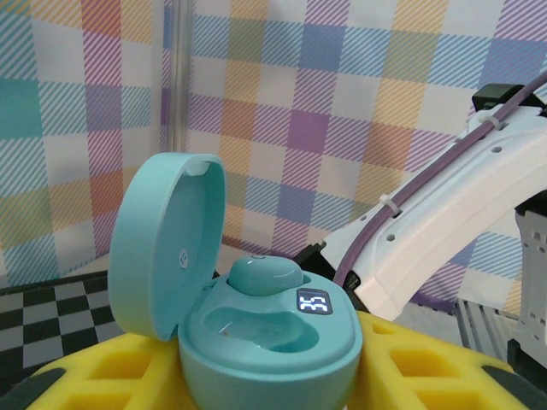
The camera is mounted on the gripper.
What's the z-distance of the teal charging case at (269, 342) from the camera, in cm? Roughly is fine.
7
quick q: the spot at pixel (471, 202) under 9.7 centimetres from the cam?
no
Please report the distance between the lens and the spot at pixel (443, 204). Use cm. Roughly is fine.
22
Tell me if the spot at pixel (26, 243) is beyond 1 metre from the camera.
no
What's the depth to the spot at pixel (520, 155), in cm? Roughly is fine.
21
